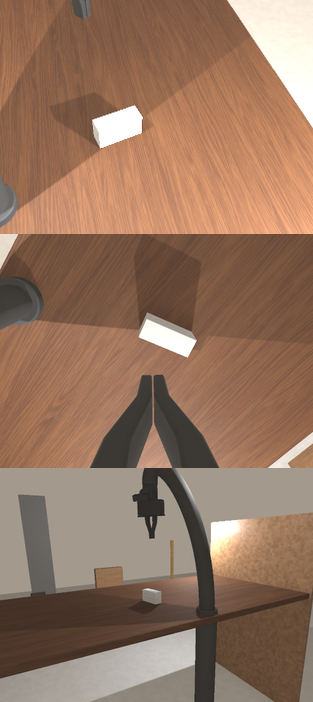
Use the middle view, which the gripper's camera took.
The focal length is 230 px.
Checking: how far is the block seen at 167,335 from my camera right now?
(A) 3.5in
(B) 7.6in
(C) 36.1in
(D) 16.5in
=> (D) 16.5in
Report the point-to-point distance between the block seen at 167,335 and the spot at 285,279.
(A) 5.0in
(B) 10.2in
=> (B) 10.2in
hey which is further back, the spot at 145,297 or the spot at 88,461
(A) the spot at 145,297
(B) the spot at 88,461
=> (B) the spot at 88,461
Estimate the distance from the camera to the spot at 312,311.
(A) 49.4in
(B) 18.5in
(C) 11.3in
(D) 30.2in
=> (B) 18.5in
